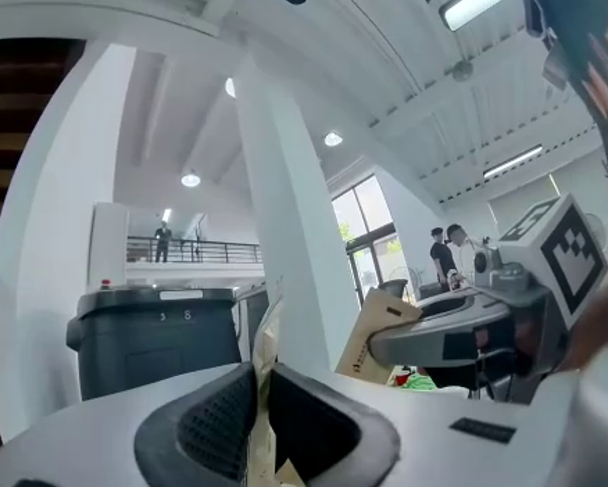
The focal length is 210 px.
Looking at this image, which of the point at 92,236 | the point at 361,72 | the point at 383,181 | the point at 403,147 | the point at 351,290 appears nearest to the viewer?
the point at 351,290

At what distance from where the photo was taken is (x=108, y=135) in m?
1.295

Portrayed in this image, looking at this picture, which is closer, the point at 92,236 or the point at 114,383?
the point at 114,383

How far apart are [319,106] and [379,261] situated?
5.034 metres

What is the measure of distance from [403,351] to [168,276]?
19.541 ft

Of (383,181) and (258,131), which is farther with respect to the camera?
(383,181)

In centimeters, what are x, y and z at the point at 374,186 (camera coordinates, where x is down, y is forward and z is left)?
(-161.4, 595.3, -201.4)

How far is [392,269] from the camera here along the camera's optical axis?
224.04 inches

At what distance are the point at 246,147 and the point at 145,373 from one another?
995mm

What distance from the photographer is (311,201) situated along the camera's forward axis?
2.392 feet

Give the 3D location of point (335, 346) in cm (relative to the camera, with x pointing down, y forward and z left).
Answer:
(29.1, 56.6, -9.7)

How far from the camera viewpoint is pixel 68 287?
568 millimetres

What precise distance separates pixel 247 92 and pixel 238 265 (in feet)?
19.173

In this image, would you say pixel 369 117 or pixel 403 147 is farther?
pixel 403 147

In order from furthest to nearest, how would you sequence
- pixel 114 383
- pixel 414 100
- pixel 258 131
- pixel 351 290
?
pixel 414 100
pixel 258 131
pixel 351 290
pixel 114 383

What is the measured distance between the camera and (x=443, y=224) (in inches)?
187.29

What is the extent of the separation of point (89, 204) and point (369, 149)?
268.3cm

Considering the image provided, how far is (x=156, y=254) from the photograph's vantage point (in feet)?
15.777

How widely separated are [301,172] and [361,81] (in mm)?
1634

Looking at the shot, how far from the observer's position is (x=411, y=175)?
334.9 cm

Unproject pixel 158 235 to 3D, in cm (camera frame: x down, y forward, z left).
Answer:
(-28.9, 494.8, 400.3)

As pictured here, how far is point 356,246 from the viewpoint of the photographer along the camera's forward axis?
20.943 ft

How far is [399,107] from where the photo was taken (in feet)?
6.729
